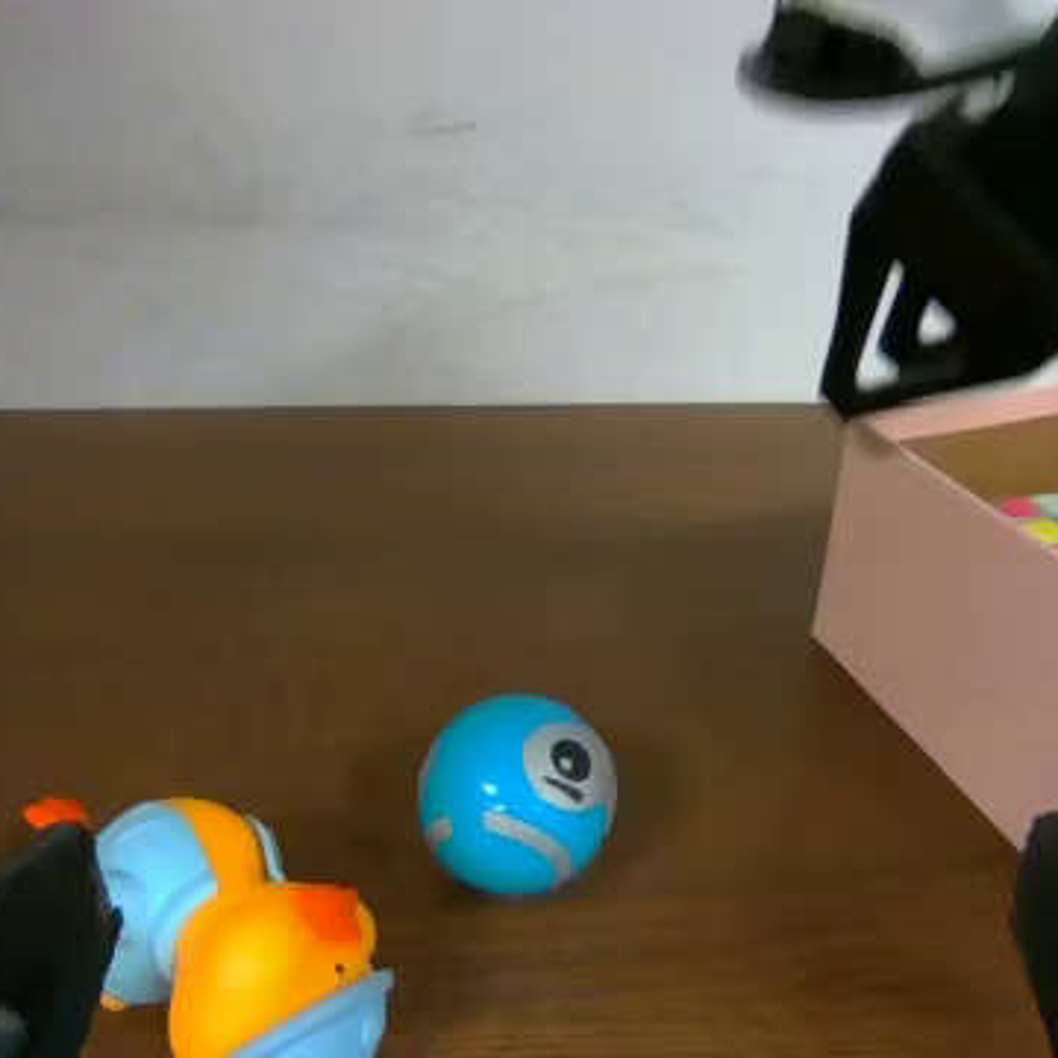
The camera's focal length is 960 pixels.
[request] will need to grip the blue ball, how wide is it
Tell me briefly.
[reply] Maybe 55 millimetres.
